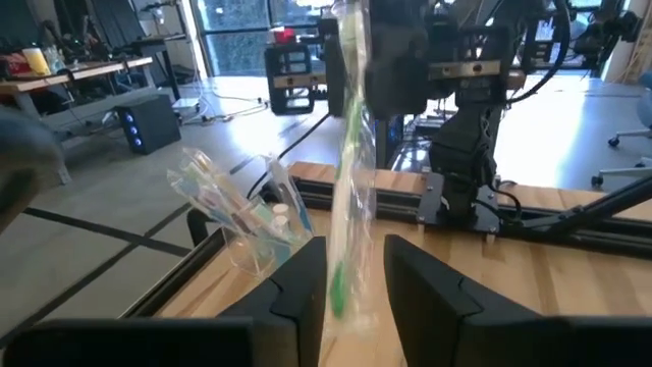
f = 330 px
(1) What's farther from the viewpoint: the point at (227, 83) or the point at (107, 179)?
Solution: Comparing how far the point at (227, 83) and the point at (107, 179) are from the camera, the farther is the point at (227, 83).
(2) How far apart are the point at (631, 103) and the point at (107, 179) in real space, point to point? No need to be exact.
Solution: In the real scene, the point at (631, 103) and the point at (107, 179) are separated by 5.1 metres, point to point.
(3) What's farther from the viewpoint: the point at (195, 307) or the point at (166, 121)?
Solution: Given the point at (195, 307) and the point at (166, 121), the farther one from the lens is the point at (166, 121).
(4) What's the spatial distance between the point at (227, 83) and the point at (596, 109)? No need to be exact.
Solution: A straight line from the point at (227, 83) to the point at (596, 109) would be 4.7 metres long.
